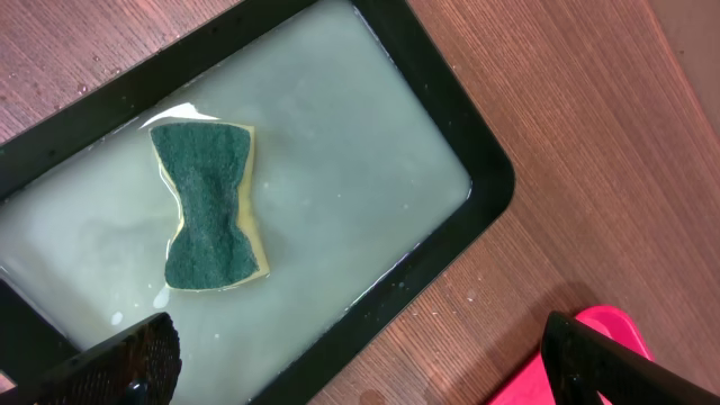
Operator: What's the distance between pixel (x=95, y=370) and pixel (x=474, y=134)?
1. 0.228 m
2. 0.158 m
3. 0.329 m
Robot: 1
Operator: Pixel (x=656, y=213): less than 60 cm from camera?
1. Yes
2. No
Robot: 1
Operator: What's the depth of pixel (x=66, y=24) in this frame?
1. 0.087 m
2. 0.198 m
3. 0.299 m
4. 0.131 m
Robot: 2
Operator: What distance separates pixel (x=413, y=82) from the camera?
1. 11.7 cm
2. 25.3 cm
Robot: 2
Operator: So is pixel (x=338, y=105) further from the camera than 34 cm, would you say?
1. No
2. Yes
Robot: 1
